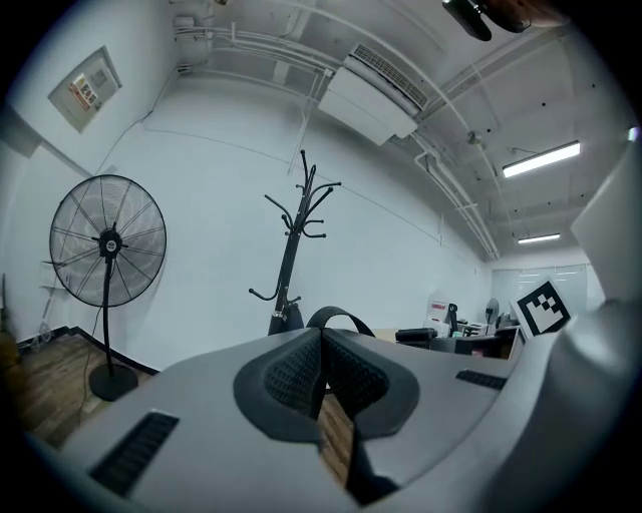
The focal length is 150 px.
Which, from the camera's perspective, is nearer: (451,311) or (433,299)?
(433,299)

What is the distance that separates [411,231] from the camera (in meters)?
2.06

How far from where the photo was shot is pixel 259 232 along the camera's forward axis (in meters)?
1.21

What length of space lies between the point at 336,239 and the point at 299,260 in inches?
17.11

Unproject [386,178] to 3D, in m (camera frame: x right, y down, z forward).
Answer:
(0.936, -1.084, 1.932)

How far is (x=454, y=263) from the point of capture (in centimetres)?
271.2

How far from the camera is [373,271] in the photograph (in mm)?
1680

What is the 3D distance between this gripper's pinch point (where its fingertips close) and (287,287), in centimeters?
60.6

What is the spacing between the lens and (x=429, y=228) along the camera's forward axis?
230.2cm

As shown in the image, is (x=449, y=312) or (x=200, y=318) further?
(x=449, y=312)

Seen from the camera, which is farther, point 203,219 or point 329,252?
point 329,252

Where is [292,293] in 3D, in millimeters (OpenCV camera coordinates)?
(-248, 336, 1291)

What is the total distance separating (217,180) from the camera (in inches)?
42.81

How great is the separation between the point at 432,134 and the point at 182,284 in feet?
11.13

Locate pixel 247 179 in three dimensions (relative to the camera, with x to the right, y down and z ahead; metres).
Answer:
(-0.655, -0.669, 1.197)

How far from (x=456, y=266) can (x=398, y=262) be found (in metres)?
2.24

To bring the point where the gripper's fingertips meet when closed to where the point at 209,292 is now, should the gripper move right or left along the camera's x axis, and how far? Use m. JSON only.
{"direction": "left", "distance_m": 0.878}

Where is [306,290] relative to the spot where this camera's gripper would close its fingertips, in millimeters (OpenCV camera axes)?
(-138, 267, 1237)

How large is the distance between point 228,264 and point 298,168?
1115 mm

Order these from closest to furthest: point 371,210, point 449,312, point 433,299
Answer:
point 371,210 → point 433,299 → point 449,312

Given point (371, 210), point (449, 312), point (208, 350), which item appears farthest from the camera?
point (449, 312)

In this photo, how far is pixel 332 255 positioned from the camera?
1.48 meters

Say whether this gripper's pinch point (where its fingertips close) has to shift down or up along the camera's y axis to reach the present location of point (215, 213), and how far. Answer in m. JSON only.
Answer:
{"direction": "up", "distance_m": 0.388}

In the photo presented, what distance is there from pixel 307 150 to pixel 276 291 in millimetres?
1525

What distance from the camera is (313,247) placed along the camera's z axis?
140.5 cm

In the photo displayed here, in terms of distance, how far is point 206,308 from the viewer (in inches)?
38.93

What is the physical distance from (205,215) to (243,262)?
50.0 cm
